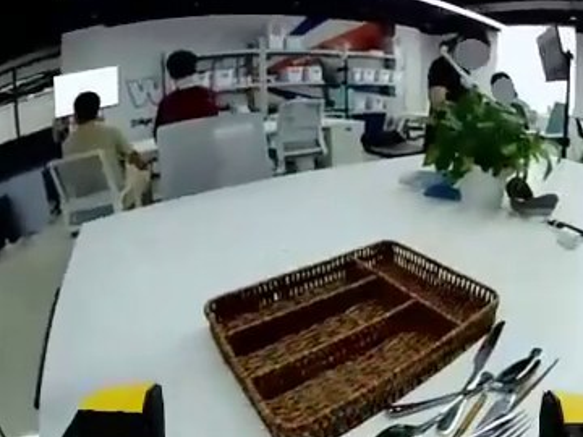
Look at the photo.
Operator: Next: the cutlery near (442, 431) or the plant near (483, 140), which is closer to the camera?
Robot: I'd say the cutlery.
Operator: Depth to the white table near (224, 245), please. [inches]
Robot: That's 30.0 in.
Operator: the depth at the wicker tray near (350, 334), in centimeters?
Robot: The depth is 38.8 cm.
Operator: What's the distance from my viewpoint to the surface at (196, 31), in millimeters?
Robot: Roughly 4562 mm.
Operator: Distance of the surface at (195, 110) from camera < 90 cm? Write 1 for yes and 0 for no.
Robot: 0
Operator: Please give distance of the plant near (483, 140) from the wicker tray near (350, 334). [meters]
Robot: Roughly 0.625 m.
